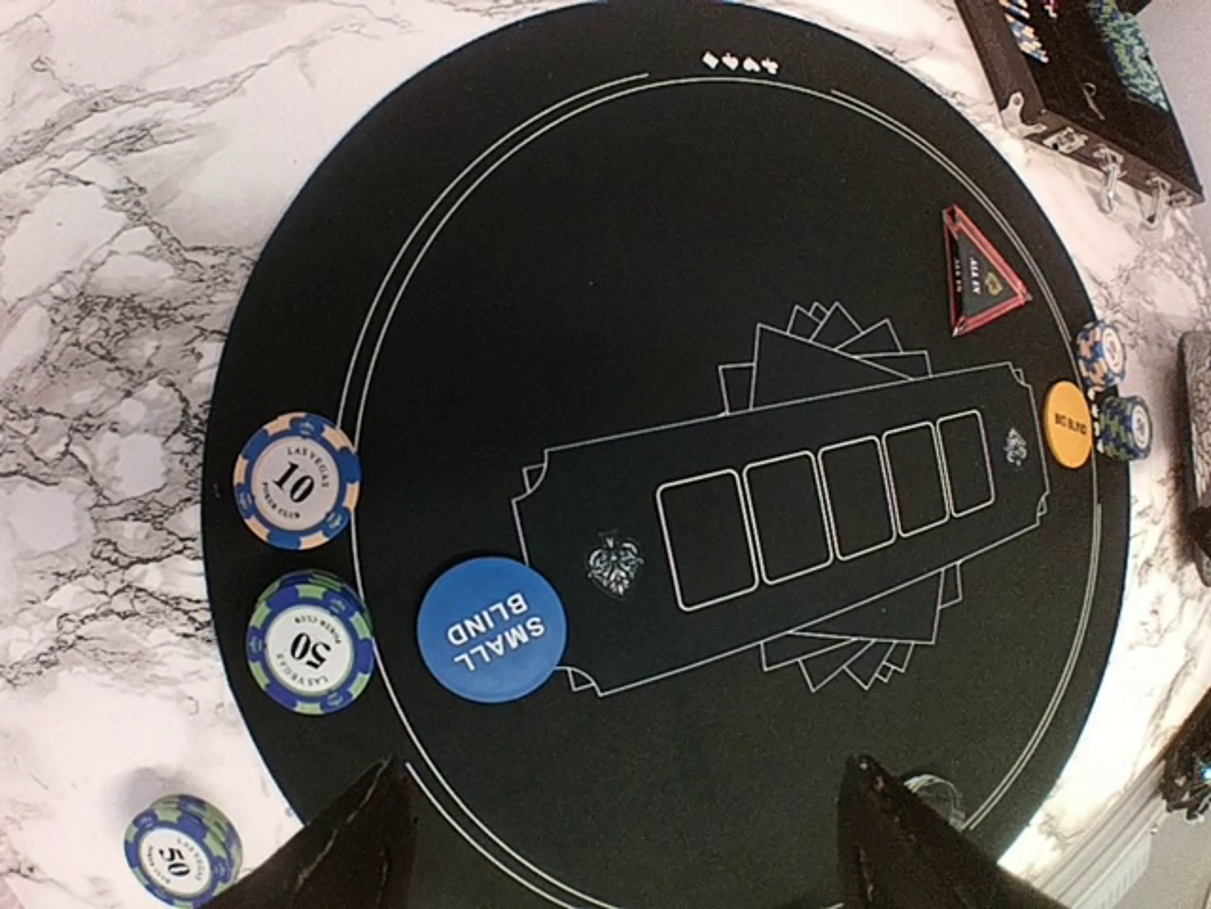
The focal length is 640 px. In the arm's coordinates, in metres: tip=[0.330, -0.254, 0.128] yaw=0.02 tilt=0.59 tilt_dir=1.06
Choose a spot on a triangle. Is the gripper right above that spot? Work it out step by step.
Triangle: pixel (986, 288)
Going straight down, the gripper lands at: (514, 656)
Gap right in the image ≈ 0.236 m
Gap up in the image ≈ 0.153 m
Image right, in the arm's axes = (cos(yaw), sin(yaw)) = (cos(0.02), sin(0.02)) = (1.000, 0.020)
Image up, in the arm's axes = (-sin(yaw), cos(yaw)) = (-0.020, 1.000)
Move = gap right · image right + gap up · image up = 0.236 · (1.000, 0.020) + 0.153 · (-0.020, 1.000) = (0.233, 0.158) m
New position = tip + move = (0.330, -0.254) + (0.233, 0.158) = (0.563, -0.096) m
Length of the move = √(0.233² + 0.158²) = 0.282 m
Lined up (within 0.02 m)? 0.282 ≥ 0.02, so no
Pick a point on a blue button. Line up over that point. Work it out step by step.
Blue button: pixel (489, 623)
Going straight down, the gripper lands at: (514, 656)
Gap right in the image ≈ -0.008 m
Gap up in the image ≈ 0.011 m
Image right, in the arm's axes = (cos(yaw), sin(yaw)) = (cos(0.02), sin(0.02)) = (1.000, 0.020)
Image up, in the arm's axes = (-sin(yaw), cos(yaw)) = (-0.020, 1.000)
Move = gap right · image right + gap up · image up = -0.008 · (1.000, 0.020) + 0.011 · (-0.020, 1.000) = (-0.008, 0.011) m
New position = tip + move = (0.330, -0.254) + (-0.008, 0.011) = (0.322, -0.243) m
Length of the move = √((-0.008)² + 0.011²) = 0.014 m
Lined up before the move (within 0.02 m)? 0.014 < 0.02, so yes
